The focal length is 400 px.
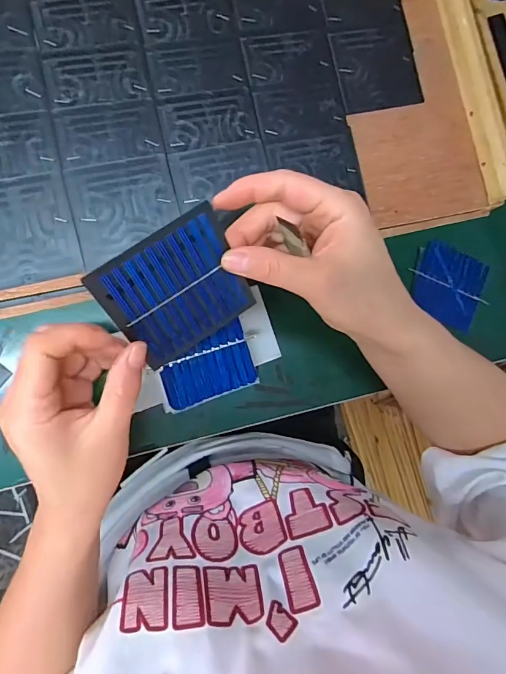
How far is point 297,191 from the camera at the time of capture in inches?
8.95

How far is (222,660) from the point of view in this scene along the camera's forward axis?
0.247 metres

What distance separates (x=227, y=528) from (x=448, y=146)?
0.377m

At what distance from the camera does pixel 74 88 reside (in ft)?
0.939

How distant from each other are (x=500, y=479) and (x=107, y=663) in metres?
0.282

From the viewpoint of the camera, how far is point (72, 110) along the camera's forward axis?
11.24 inches

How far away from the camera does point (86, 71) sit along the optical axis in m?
0.288

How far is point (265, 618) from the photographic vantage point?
0.264 m

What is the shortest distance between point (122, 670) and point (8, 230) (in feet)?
0.931

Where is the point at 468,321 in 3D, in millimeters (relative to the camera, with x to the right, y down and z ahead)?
(200, -19, 397)

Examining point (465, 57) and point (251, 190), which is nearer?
point (251, 190)

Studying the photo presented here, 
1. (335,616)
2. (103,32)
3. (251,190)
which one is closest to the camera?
(251,190)

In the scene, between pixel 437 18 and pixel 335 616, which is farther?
pixel 437 18

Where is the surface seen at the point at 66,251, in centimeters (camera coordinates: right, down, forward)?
(-14.1, -6.6, 28.8)

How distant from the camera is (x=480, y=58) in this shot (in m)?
0.356

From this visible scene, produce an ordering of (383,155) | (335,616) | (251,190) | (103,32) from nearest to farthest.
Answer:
1. (251,190)
2. (335,616)
3. (103,32)
4. (383,155)

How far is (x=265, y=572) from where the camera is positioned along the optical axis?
29.1cm

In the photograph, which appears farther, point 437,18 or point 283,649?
point 437,18

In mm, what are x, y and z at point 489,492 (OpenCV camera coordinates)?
(172, 111, 327)

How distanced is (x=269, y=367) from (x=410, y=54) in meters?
0.309

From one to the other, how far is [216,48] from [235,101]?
0.050 metres

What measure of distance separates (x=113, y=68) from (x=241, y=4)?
0.125 meters

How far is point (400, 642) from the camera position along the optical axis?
0.774 ft
